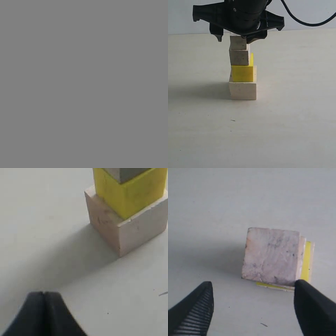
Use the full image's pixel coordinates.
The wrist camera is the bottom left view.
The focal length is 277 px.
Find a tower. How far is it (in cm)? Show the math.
Position in the image: (129, 224)
Edges: (92, 186), (164, 186)
Size in pixels = 164 - 92 = 72 px
Actual size ≈ 8.7 cm
Distance from the camera = focal length × actual size / size in pixels = 277 × 8.7 / 72 = 33.5 cm
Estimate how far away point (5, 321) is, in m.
0.401
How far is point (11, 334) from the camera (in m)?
0.082
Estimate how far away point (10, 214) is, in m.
0.509
